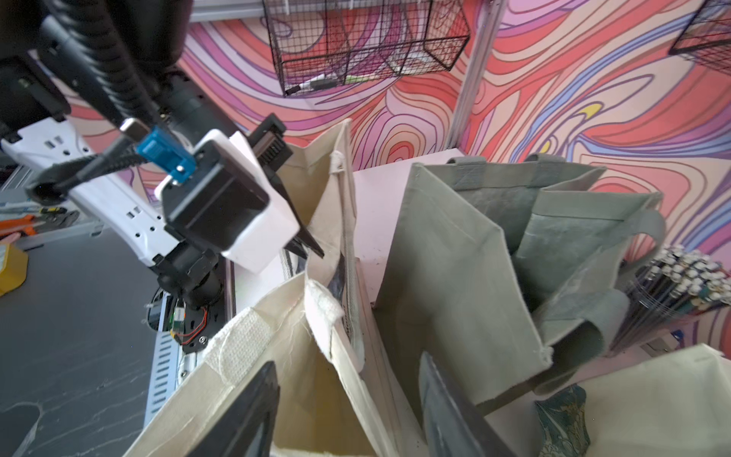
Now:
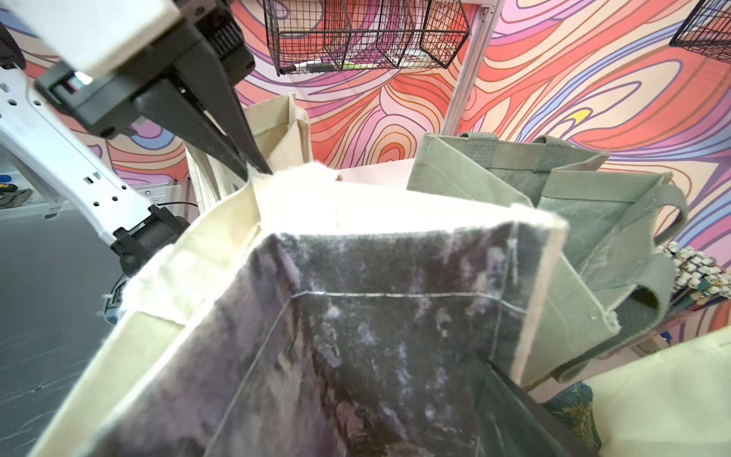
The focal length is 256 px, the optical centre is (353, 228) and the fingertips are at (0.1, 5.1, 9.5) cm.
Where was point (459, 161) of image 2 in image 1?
[443, 191]
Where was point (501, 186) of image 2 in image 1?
[479, 217]
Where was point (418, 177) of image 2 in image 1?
[410, 200]
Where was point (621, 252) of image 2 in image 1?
[591, 279]
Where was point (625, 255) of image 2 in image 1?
[592, 283]
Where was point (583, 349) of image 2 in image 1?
[526, 377]
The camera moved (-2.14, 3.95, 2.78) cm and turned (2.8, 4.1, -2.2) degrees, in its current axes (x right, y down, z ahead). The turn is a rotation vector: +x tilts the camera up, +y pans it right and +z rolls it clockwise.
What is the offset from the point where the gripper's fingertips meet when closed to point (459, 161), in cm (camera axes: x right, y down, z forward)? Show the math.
Same point in image 1: (443, 191)
Lens distortion: small
With the camera's turn undone = (443, 191) rotated by (-2.8, -4.1, 2.2) degrees = (424, 207)
Shift in y = 207 - 161 = 46 px
Pixels from centre = 207 - 228 = -21 px
Depth = (focal length * move down - pixels from centre * move ahead) / shift = (256 * 3.95 - (-21) * 2.78) / 46 = (1011.2 - (-58.38)) / 46 = 1069.58 / 46 = 23.3 cm
Right of the camera: about 9.7 cm
Down from the camera: about -5.7 cm
Offset = (right, down, depth) - fingertips = (9.7, -5.7, 23.3) - (0.1, 5.1, 9.5) = (9.6, -10.8, 13.8) cm
Would the fingertips close on that exact spot? no
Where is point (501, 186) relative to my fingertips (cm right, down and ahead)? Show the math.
Same point in image 1: (479, 217)
Lens distortion: small
With the camera's turn undone = (479, 217) rotated by (-2.8, -4.1, 2.2) degrees = (457, 234)
Shift in y = 234 - 186 = 48 px
Pixels from centre = 234 - 228 = 6 px
Depth = (focal length * move down - pixels from centre * move ahead) / shift = (256 * 3.95 - 6 * 2.78) / 48 = (1011.2 - 16.68) / 48 = 994.52 / 48 = 20.7 cm
Right of the camera: about 12.0 cm
Down from the camera: about -3.2 cm
Offset = (right, down, depth) - fingertips = (12.0, -3.2, 20.7) - (0.1, 5.1, 9.5) = (11.9, -8.3, 11.2) cm
Would the fingertips close on that exact spot? no
